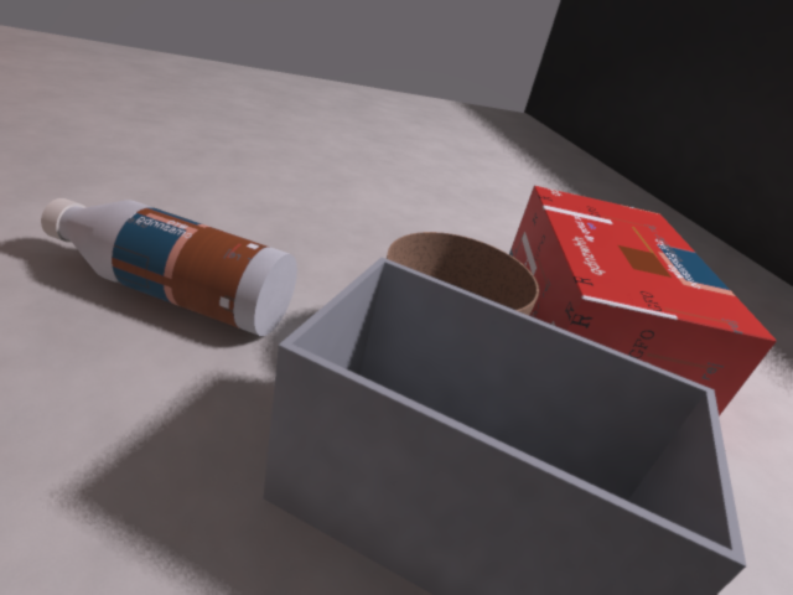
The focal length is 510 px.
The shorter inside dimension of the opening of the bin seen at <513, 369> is 4 inches.
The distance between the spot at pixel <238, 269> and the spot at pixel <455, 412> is 6 inches.
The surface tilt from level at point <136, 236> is 42 deg.
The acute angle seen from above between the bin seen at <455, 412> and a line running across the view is 24 deg.
